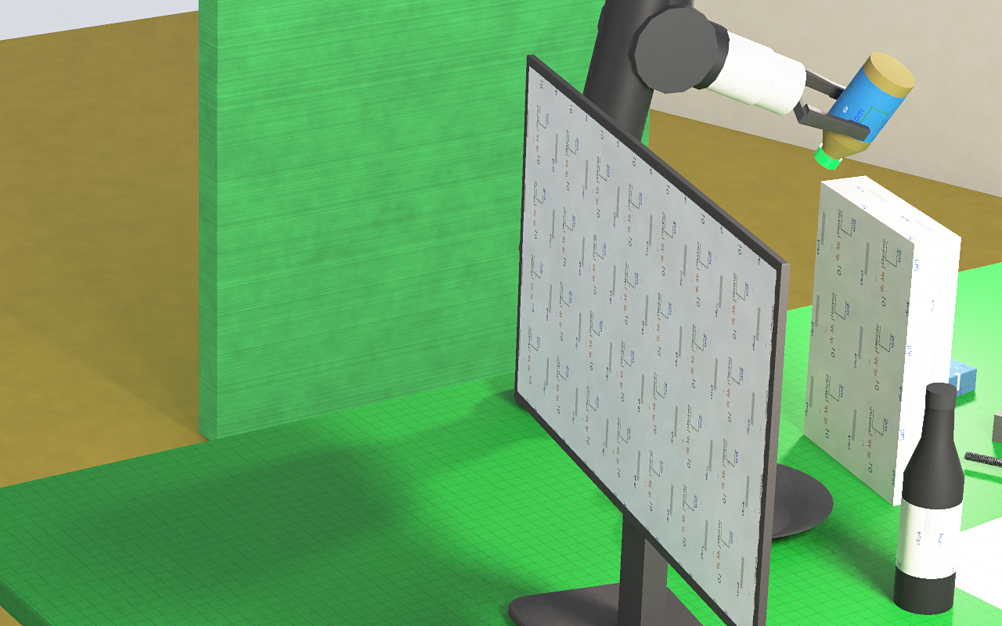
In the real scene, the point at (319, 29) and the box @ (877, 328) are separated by 2.31 m, point to point.
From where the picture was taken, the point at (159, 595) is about 3.36 m away.
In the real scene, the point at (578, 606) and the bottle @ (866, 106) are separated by 0.77 m, point to point.
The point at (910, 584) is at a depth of 3.37 m.
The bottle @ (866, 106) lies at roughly 3.80 m from the camera.
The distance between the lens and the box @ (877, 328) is 3.59 m.
